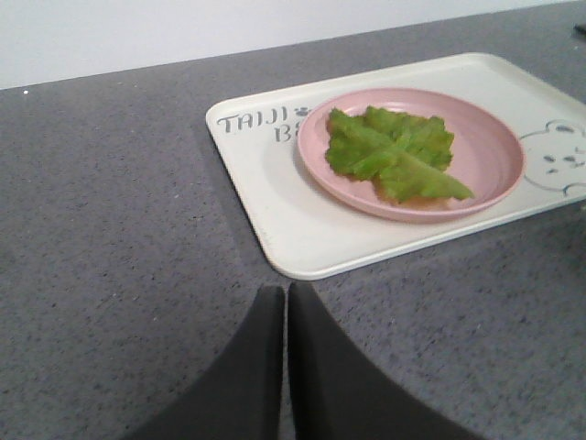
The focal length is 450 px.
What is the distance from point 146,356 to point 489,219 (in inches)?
10.68

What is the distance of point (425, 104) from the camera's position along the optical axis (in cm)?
47.4

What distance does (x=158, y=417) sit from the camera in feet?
0.205

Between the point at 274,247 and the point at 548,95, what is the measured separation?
0.373 m

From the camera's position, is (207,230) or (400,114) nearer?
(207,230)

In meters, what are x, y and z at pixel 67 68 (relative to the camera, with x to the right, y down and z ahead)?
(-0.277, -0.168, 0.585)

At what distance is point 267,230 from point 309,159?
88 mm

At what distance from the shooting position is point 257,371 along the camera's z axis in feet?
0.248

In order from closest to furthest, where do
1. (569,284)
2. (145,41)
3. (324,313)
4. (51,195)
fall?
1. (324,313)
2. (569,284)
3. (51,195)
4. (145,41)

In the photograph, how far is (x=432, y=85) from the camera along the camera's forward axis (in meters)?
0.530

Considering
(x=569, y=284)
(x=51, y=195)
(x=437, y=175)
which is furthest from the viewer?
(x=51, y=195)

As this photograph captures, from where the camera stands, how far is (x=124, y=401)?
26.3 centimetres

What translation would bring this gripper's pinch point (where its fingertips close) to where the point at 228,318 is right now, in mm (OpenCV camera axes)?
(-37, 50, 184)

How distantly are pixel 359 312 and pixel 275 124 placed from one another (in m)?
0.248

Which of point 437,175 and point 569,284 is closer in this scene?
point 569,284

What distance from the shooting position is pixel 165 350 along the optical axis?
0.944ft

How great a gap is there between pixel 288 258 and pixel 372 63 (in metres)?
0.351

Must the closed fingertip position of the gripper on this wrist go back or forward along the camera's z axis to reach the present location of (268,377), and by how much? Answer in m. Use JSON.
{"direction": "back", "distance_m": 0.046}

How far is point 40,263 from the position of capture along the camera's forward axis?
35.1 cm

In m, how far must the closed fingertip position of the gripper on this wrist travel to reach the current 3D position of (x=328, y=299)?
0.199

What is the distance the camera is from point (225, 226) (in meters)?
0.371

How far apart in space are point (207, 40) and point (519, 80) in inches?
15.61

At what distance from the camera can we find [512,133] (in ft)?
1.373

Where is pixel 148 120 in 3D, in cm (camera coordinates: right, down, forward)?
(-14.9, -8.7, 50.4)

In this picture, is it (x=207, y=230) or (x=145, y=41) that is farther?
(x=145, y=41)

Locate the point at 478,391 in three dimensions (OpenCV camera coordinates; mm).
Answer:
(112, 110, 261)

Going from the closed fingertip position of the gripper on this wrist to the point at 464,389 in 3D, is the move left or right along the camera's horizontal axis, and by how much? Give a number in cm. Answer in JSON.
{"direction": "right", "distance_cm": 10.4}
